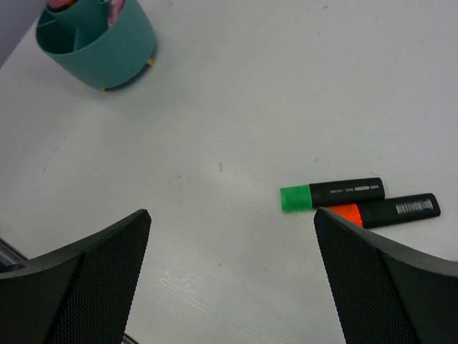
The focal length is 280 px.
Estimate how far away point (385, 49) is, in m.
0.347
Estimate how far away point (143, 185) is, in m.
0.370
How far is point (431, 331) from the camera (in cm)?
6.4
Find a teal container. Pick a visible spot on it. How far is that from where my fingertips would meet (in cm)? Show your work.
Where the fingertips would meet: at (232, 210), depth: about 14.9 cm
Teal container: at (102, 56), depth: about 36.9 cm
Forward = object depth - fingertip depth = 36.9 - 14.9 = 22.0 cm
Right of the fingertips: about -17.3 cm
Down from the fingertips: about -17.6 cm
Straight-line distance = sqrt(forward^2 + right^2 + down^2) = sqrt(22.0^2 + (-17.3)^2 + (-17.6)^2) = 33.1 cm
